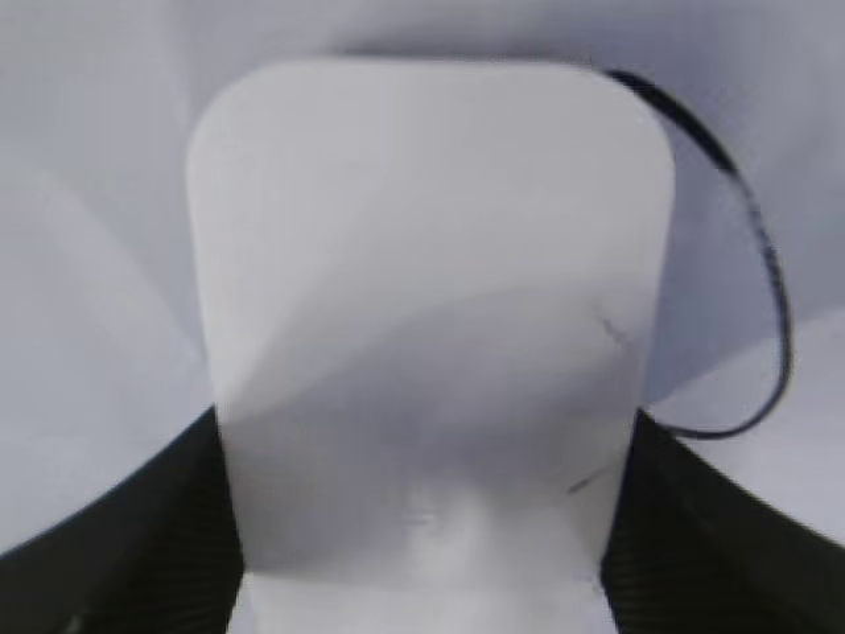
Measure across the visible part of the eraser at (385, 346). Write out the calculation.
Real span ~ 6.1 cm
Opposite edges: (207, 346), (648, 346)
Span in the image = 648 - 207 = 441 px
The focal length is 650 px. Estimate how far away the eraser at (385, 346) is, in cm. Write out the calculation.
Depth = focal length * real span / span in the image = 650 * 6.1 / 441 = 9.0 cm
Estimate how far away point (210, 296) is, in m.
0.088
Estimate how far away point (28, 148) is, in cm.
11.3
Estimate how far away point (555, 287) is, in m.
0.085
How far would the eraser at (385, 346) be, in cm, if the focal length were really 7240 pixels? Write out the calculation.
Depth = focal length * real span / span in the image = 7240 * 6.1 / 441 = 100.1 cm
